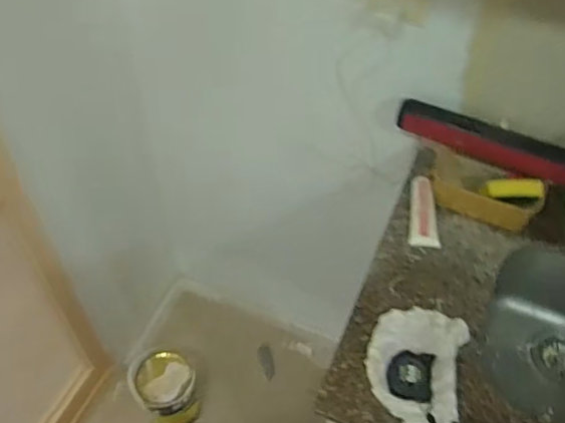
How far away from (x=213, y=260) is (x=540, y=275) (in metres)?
1.01

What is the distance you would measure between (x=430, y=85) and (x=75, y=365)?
52.61 inches

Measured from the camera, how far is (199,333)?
76.23 inches

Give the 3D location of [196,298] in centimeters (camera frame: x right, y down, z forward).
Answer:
(-29.1, 29.4, 196.0)

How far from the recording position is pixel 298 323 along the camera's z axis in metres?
1.89

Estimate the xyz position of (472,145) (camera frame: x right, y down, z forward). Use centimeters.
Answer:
(36.0, -12.5, 107.6)

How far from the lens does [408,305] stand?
94.5 cm

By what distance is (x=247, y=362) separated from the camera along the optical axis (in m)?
1.90

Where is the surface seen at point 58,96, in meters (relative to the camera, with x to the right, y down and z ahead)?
(-0.570, -0.293, 1.495)

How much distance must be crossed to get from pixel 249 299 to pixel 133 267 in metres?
0.39

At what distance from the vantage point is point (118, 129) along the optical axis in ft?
5.39

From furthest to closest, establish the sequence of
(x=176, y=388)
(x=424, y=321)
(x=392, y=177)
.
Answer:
(x=176, y=388) > (x=392, y=177) > (x=424, y=321)

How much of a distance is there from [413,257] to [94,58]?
0.98 m

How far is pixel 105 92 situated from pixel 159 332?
0.81m

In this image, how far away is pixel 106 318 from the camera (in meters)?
1.83

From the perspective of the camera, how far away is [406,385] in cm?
81.8

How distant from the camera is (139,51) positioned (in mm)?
1518

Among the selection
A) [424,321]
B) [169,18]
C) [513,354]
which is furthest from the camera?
[169,18]

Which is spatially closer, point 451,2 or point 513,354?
point 451,2

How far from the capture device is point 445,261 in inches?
39.64

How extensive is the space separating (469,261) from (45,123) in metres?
1.12

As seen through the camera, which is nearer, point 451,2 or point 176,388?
point 451,2
